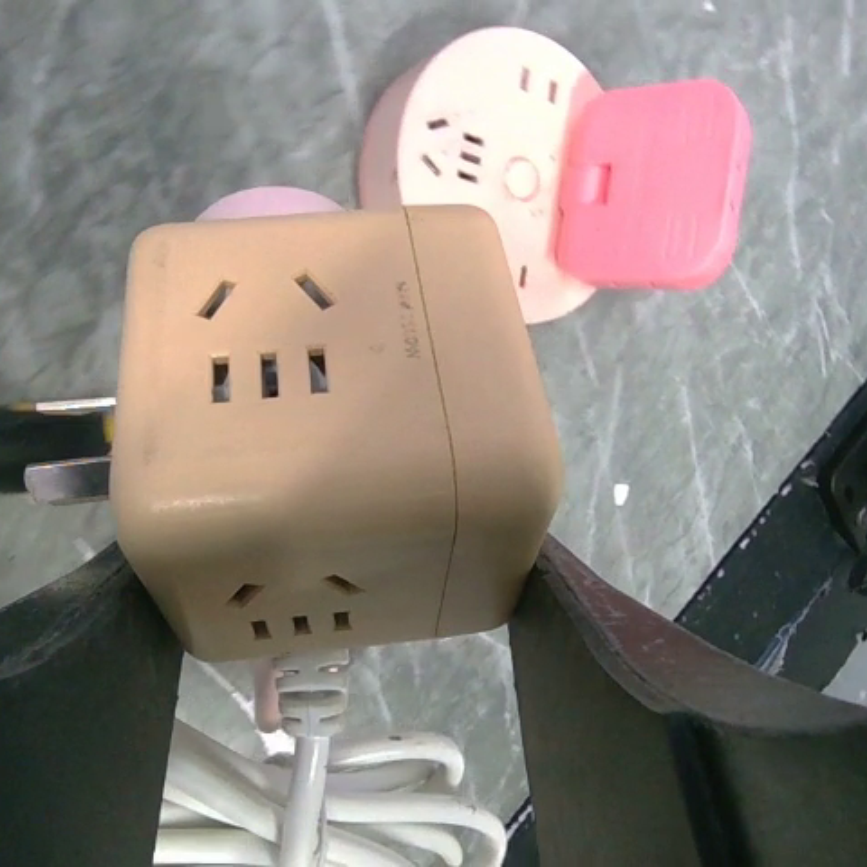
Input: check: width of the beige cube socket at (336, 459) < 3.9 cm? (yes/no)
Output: no
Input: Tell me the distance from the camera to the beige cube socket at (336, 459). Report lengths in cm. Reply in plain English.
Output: Somewhere near 10.0 cm.
